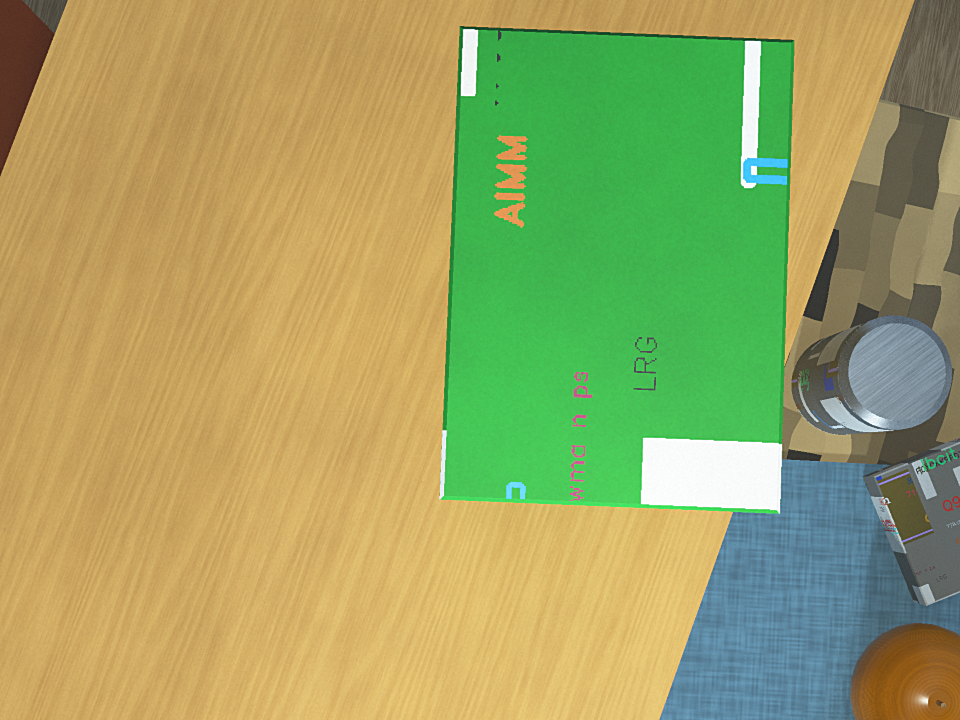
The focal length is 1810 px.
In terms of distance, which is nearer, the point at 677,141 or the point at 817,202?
the point at 677,141

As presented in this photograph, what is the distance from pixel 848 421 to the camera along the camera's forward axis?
872mm

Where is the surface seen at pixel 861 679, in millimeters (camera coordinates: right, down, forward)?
(192, 161, 915)

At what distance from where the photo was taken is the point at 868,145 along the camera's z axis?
97.8cm

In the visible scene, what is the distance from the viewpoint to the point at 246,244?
51.4 centimetres

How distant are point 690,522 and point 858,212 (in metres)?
0.504

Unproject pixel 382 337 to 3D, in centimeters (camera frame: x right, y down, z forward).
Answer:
(-2.8, -0.6, 51.2)

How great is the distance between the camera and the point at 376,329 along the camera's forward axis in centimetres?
51.2

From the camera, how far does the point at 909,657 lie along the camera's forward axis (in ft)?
2.956

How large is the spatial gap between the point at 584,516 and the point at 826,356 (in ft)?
1.298

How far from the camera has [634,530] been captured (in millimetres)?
509

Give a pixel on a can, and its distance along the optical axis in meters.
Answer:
(873, 377), 0.836 meters

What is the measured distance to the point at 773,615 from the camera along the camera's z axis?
0.961 meters

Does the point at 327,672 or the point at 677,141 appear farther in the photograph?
the point at 327,672

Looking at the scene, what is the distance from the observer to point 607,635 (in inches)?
19.97

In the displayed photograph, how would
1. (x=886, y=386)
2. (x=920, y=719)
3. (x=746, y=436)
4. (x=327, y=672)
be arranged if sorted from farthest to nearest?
(x=920, y=719) → (x=886, y=386) → (x=327, y=672) → (x=746, y=436)

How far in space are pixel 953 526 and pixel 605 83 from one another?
0.640 m

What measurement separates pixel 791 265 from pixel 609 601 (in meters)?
0.108
